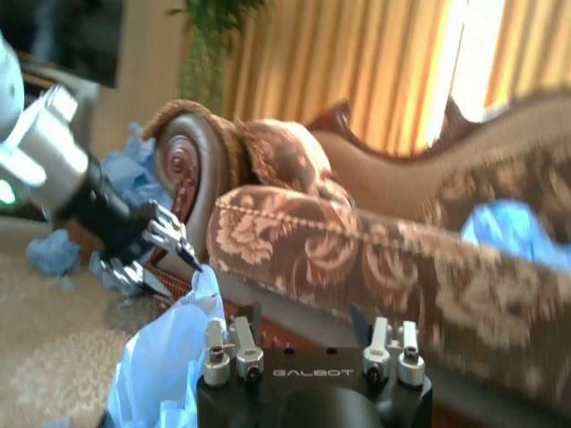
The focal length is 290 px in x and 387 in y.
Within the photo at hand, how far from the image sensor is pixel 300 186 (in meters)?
1.037

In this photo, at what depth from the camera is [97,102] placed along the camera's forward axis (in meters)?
2.130

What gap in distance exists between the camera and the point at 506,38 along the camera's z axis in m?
1.901

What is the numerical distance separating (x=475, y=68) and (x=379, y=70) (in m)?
0.630

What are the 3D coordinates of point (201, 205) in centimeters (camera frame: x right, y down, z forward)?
(-29.3, -3.5, 97.2)

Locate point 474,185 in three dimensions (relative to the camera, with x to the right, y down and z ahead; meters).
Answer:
(0.772, -0.105, 1.195)

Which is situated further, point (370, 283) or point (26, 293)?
point (26, 293)

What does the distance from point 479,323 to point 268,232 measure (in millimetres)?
531

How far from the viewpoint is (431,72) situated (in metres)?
2.026

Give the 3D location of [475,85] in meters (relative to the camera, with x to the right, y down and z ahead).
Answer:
(1.282, -0.689, 1.962)

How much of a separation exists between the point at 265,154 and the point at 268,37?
5.871ft

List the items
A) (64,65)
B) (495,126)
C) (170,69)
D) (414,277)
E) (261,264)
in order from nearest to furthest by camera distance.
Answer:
1. (414,277)
2. (261,264)
3. (495,126)
4. (64,65)
5. (170,69)

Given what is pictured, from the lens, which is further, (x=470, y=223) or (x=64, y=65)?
(x=64, y=65)

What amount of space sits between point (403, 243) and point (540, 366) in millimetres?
319

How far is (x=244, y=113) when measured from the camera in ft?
8.703

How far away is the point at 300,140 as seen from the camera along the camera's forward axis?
1119 millimetres

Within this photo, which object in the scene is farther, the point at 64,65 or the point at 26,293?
the point at 64,65

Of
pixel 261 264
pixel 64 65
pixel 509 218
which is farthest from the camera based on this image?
pixel 64 65

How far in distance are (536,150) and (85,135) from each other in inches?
104.69

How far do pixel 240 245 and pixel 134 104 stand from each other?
6.656ft

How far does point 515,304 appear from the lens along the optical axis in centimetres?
61.8

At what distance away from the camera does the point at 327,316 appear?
0.796 meters

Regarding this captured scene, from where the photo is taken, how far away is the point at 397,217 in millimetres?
1462
